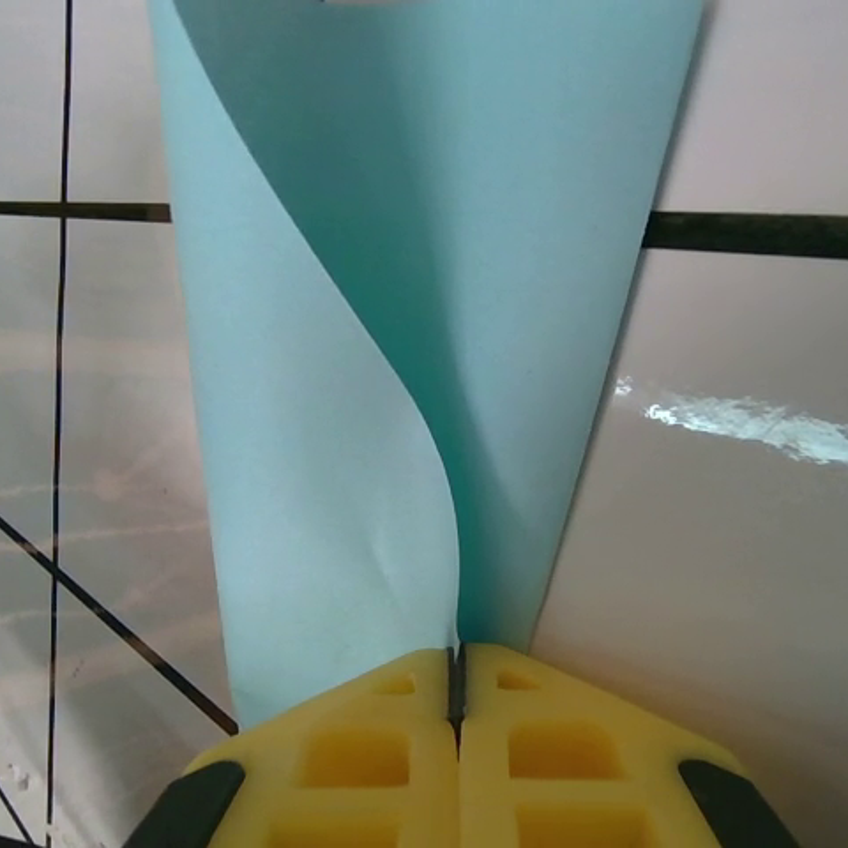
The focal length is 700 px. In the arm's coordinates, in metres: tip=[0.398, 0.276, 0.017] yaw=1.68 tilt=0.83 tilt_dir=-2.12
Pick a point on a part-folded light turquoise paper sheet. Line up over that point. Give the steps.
Part-folded light turquoise paper sheet: at (414, 181)
Going straight down, the gripper lands at: (479, 679)
Error right in the image ≈ -0.001 m
Error up in the image ≈ 0.067 m
Image right, in the arm's axes = (cos(yaw), sin(yaw)) = (cos(1.68), sin(1.68)) = (-0.109, 0.994)
Image up, in the arm's axes = (-sin(yaw), cos(yaw)) = (-0.994, -0.109)
Move = error right · image right + error up · image up = -0.001 · (-0.109, 0.994) + 0.067 · (-0.994, -0.109) = (-0.066, -0.008) m
Goal = tip + move = (0.398, 0.276) + (-0.066, -0.008) = (0.332, 0.268) m
Length of the move = √((-0.066)² + (-0.008)²) = 0.066 m
Lined up to begin with (within 0.02 m)? 0.066 ≥ 0.02, so no
